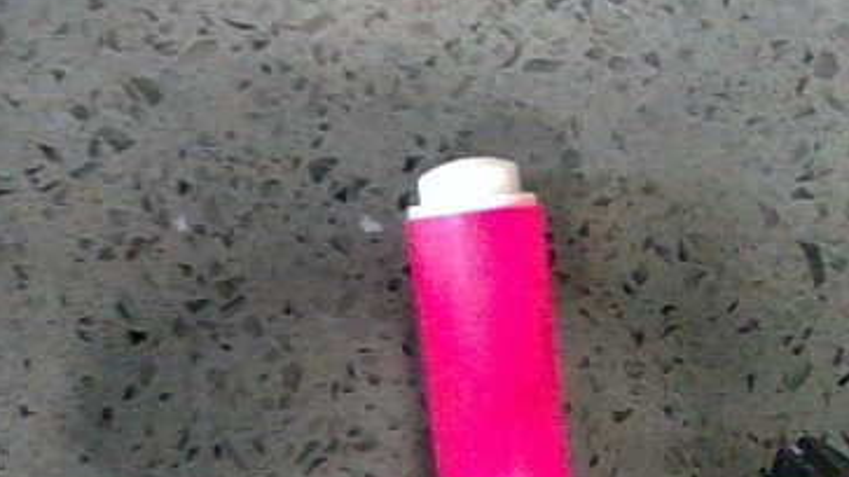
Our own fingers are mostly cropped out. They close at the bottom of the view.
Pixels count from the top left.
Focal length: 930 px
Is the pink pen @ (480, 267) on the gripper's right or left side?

right

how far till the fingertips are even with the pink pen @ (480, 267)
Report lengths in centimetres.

0.8 centimetres

